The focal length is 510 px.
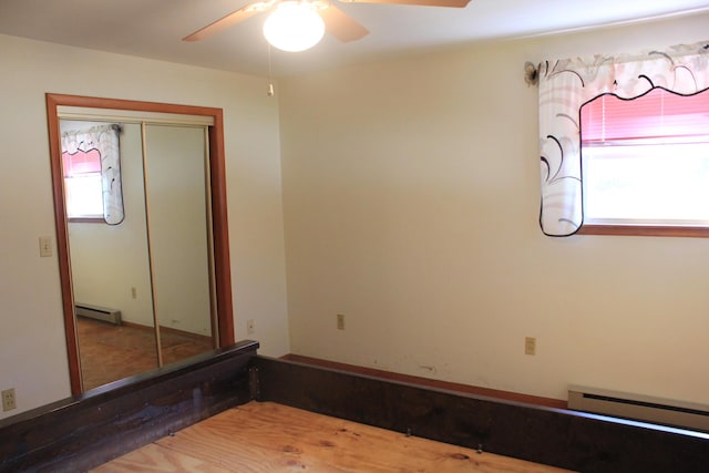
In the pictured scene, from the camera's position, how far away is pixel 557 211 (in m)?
2.92

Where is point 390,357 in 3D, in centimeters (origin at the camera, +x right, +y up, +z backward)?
(26, -87, -367)

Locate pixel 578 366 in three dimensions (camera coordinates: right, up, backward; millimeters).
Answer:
(1328, -767, -3016)

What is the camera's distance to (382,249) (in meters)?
3.63

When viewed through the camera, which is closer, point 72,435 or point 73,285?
point 72,435

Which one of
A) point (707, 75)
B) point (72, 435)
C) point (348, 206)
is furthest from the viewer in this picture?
point (348, 206)

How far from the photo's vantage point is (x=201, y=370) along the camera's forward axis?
1.54 metres

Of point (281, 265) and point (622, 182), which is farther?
point (281, 265)

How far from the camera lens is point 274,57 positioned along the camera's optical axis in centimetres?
329

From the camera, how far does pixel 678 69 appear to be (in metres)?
2.55

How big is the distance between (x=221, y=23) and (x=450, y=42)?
155 centimetres

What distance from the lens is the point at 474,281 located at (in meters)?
3.29

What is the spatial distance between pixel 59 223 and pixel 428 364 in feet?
8.03

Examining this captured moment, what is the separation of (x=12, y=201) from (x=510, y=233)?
9.16ft

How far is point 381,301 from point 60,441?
103 inches

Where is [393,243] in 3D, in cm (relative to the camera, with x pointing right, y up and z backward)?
(28, -5, -358)

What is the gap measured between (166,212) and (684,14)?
3.21 meters

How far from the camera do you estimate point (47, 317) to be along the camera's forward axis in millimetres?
2793

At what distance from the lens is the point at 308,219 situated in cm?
397

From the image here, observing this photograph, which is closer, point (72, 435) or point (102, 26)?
point (72, 435)

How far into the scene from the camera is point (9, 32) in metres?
2.56

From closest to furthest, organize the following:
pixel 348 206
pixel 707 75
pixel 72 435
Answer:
pixel 72 435 → pixel 707 75 → pixel 348 206

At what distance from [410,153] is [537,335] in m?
1.42
